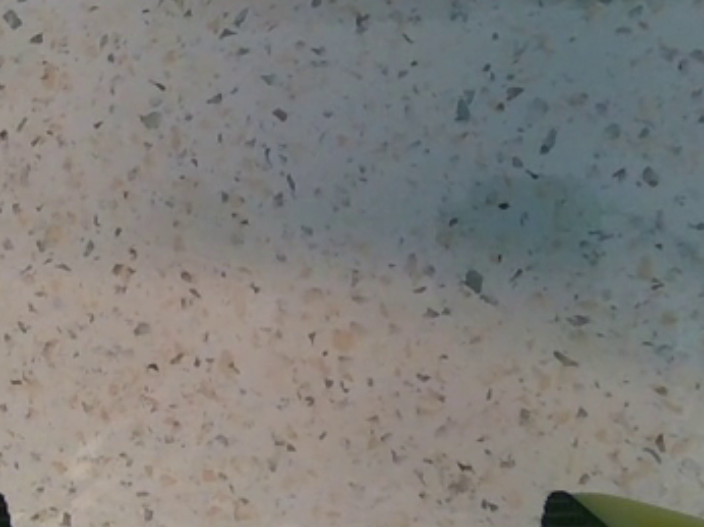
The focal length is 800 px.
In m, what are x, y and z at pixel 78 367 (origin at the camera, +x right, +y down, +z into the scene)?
(-0.059, 0.022, 0.166)

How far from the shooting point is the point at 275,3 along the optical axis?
15.4cm

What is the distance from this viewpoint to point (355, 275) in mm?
154

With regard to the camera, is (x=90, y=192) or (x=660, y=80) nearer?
(x=660, y=80)

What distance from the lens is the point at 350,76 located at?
152 millimetres

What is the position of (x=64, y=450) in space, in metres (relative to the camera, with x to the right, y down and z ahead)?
(-0.062, 0.041, 0.168)

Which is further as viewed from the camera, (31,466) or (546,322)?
(31,466)

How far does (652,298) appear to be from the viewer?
0.476 feet

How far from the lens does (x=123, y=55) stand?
0.160 metres

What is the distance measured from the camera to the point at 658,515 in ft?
0.282

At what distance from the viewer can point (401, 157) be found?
15.1 cm

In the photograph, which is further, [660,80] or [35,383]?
[35,383]

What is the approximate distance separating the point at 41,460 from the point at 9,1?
10.1 centimetres

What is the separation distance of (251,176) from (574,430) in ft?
0.251

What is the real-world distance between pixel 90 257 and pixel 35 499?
0.055 meters

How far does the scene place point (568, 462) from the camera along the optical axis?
0.149 meters

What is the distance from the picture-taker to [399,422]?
15.4 cm

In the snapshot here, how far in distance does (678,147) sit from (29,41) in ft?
0.427

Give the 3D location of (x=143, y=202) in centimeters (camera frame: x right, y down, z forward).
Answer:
(-4.3, -1.3, 16.1)

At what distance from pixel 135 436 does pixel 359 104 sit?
0.082 meters

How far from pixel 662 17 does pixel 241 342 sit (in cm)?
9.7
